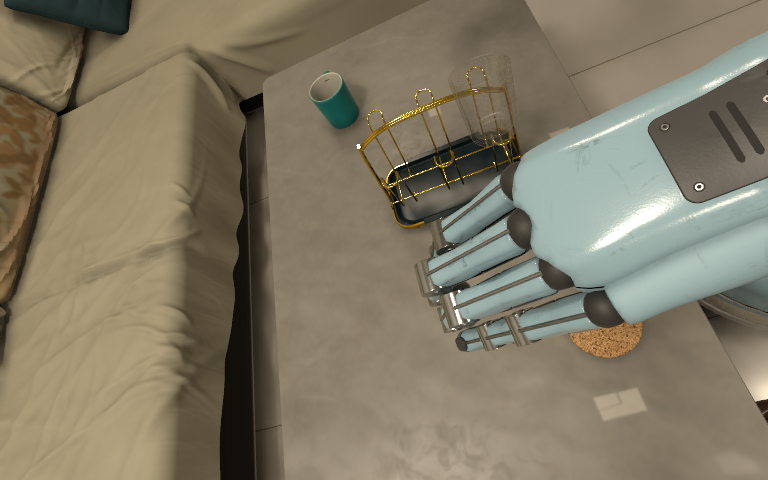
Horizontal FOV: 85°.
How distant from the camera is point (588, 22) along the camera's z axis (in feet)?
4.524

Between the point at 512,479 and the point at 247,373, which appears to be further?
the point at 247,373

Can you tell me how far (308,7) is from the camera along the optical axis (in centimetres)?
133.4

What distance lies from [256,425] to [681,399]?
3.523 feet

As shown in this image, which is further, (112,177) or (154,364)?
(112,177)

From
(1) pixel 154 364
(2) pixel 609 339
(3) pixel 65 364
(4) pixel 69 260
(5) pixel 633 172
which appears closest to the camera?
(5) pixel 633 172

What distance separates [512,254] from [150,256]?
110.8cm

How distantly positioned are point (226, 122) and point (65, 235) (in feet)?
1.969

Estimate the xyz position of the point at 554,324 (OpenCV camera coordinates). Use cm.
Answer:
(7.4, 3.7, 18.1)

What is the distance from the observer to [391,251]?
77.6 centimetres

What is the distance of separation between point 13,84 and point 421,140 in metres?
1.468

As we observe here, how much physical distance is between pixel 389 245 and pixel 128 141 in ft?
3.305

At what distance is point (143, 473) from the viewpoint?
32.08 inches

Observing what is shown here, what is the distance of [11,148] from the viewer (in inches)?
51.18

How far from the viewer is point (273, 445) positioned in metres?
1.182

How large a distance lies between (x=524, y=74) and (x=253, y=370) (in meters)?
1.061

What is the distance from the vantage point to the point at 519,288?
183mm

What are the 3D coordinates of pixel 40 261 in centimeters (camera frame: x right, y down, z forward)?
(-99.3, 6.2, 121.3)

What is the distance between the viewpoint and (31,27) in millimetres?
1490

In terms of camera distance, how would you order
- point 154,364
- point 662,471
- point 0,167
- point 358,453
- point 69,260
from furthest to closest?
point 0,167, point 69,260, point 154,364, point 358,453, point 662,471

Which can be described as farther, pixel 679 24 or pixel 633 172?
pixel 679 24

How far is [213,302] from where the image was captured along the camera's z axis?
1101 mm

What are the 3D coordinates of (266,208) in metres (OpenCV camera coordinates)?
(-0.437, -0.117, 1.560)
